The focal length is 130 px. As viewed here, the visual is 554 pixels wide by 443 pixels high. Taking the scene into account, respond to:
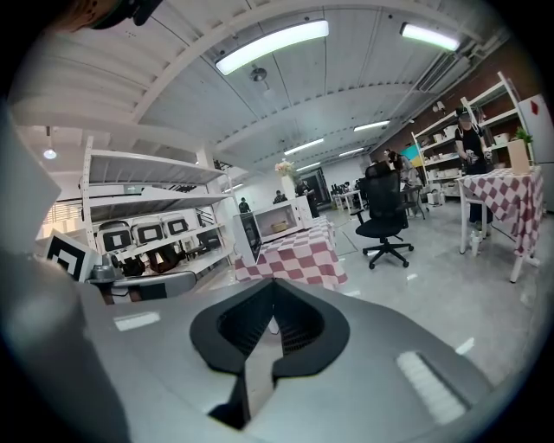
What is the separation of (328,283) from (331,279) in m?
0.040

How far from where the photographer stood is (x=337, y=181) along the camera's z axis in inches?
188.69

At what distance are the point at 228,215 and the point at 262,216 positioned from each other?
164.5 centimetres

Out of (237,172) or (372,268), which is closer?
(372,268)

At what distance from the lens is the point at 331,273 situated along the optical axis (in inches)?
24.00

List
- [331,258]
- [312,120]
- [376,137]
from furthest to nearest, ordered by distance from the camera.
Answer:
[376,137] > [312,120] > [331,258]

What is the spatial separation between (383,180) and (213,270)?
295.8cm

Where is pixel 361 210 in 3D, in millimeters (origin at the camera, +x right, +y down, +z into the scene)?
(1082, -80, 1508)

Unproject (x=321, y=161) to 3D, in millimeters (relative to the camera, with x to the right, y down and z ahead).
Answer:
(1788, -2228, 4863)

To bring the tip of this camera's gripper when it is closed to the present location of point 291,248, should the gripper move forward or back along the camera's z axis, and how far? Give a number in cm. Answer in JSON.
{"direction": "forward", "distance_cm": 57.4}

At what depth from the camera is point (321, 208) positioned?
5.147 meters

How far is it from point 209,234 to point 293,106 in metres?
3.109

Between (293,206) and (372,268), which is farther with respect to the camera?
(372,268)

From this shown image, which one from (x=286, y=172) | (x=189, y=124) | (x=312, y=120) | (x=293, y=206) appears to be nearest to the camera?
(x=293, y=206)

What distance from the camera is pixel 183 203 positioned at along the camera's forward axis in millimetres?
1576

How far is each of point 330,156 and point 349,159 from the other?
2.589 feet

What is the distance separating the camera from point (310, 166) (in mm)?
5049

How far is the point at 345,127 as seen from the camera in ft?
11.352

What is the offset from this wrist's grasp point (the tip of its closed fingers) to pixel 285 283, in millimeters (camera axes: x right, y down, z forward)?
(13, -1, -11)

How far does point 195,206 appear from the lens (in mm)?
2009

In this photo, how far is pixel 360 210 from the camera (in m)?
1.492

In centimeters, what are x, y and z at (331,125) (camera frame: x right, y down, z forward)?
(162.1, -271.1, 322.5)

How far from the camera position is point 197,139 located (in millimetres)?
2250

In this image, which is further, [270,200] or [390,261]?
[270,200]

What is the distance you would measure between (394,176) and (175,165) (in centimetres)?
259.8

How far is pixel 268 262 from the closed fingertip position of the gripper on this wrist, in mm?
673

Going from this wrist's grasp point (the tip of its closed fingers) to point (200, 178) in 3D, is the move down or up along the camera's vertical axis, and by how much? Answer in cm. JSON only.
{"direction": "up", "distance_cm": 70.2}
